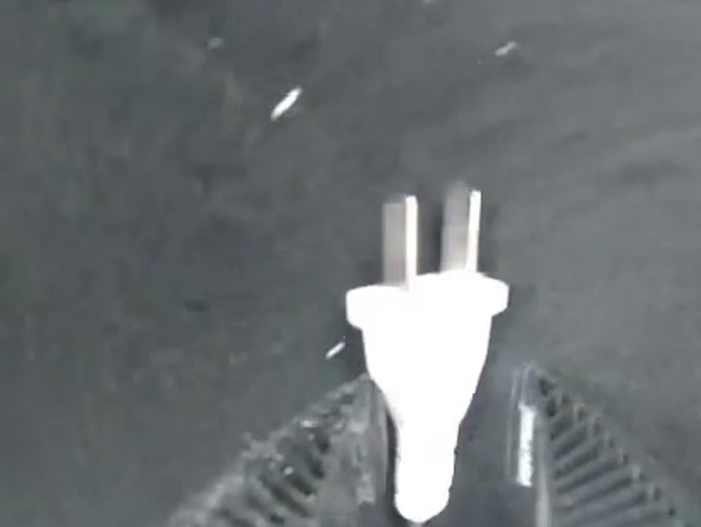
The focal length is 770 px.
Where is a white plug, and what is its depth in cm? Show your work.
Pixel: (425, 324)
Edge pixels: (361, 331), (481, 367)
Apparent size = √((481 - 361)² + (367 - 331)²) = 125 px
Real size ≈ 1.9 cm
Depth = focal length · real size / apparent size = 770 · 1.9 / 125 = 11.7 cm
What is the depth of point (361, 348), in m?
0.126
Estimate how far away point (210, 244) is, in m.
0.121
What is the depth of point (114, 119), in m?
0.116
